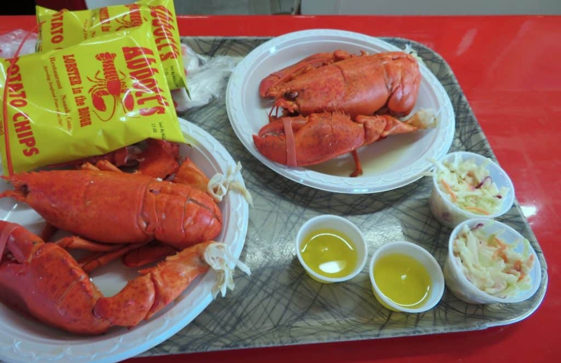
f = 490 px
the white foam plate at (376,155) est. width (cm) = 23.0
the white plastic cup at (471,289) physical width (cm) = 7.6
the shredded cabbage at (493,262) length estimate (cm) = 7.0
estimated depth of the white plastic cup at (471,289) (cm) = 38.1
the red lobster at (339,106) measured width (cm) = 12.8
